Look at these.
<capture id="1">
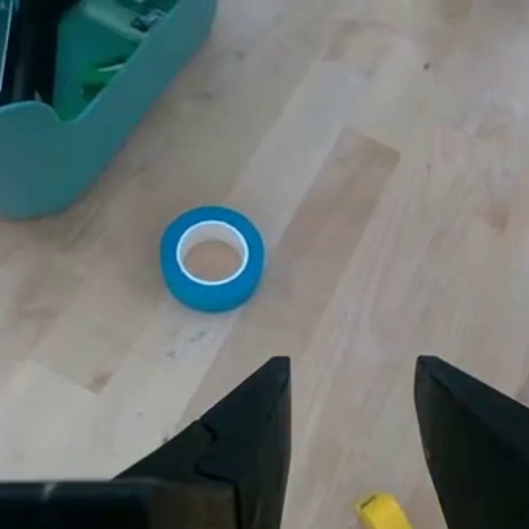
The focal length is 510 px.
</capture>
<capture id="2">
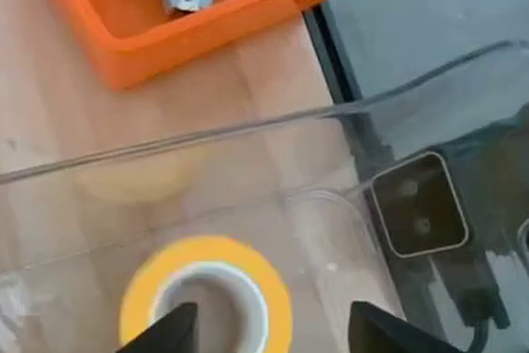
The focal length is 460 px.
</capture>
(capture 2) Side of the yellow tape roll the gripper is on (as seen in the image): right
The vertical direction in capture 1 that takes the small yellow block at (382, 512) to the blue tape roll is up.
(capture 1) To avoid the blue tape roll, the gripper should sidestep right.
